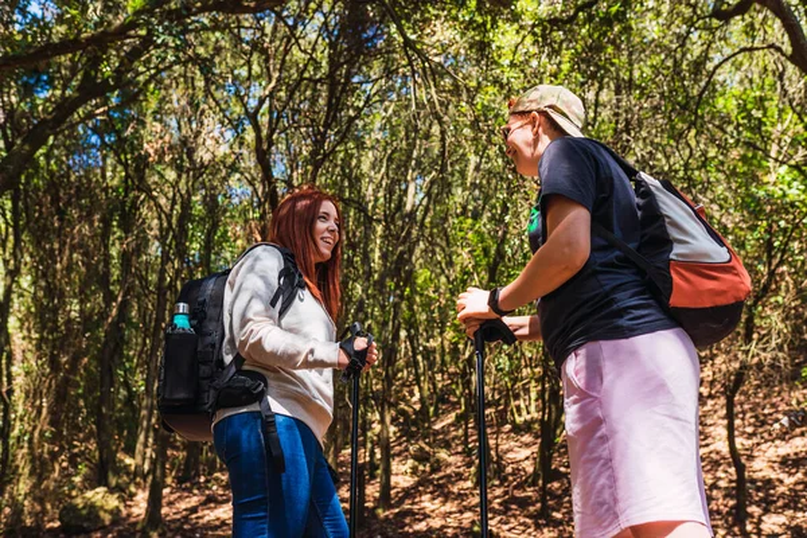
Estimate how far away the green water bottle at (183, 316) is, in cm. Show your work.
Edge pixels: (179, 302), (183, 331)
Actual span ≈ 9.6 cm
Apparent span = sqrt((183 - 179)^2 + (331 - 302)^2) = 29 px
Focal length ≈ 750 px
Distance = focal length * actual span / apparent span = 750 * 9.6 / 29 = 248.3 cm
